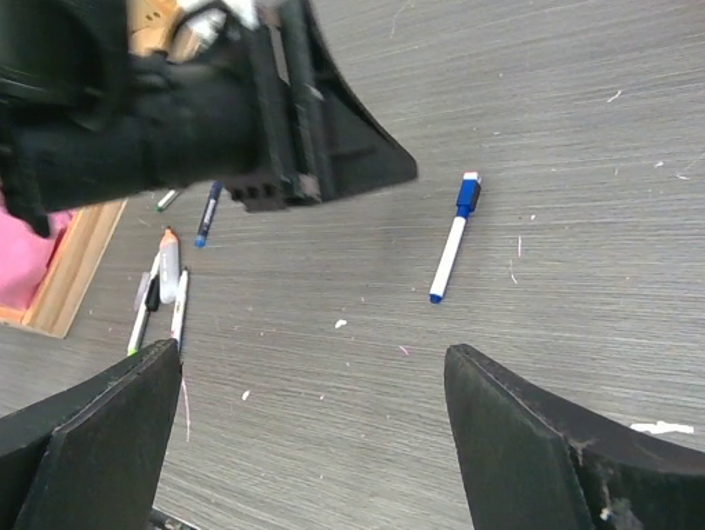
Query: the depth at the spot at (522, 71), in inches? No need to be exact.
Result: 19 inches
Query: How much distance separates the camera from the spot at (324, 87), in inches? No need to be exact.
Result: 11 inches
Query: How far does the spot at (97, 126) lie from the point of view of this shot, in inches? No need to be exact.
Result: 8 inches
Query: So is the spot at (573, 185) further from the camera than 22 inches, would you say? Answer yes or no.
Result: No
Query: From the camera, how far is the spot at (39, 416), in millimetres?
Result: 86 millimetres
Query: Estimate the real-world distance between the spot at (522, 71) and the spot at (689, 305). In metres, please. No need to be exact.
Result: 0.25 metres
